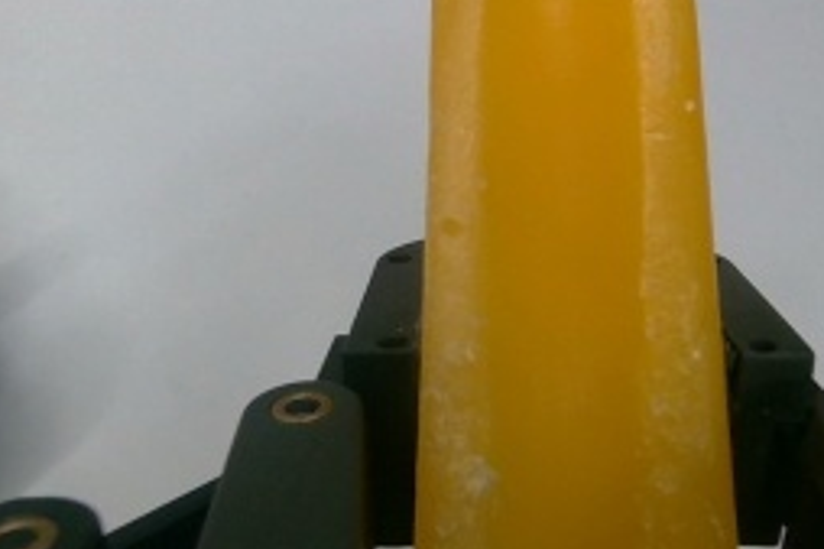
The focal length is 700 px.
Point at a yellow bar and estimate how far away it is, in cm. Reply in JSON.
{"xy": [575, 524], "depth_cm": 7.0}
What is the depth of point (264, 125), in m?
0.268
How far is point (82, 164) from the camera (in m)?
0.256
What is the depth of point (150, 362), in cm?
22.8
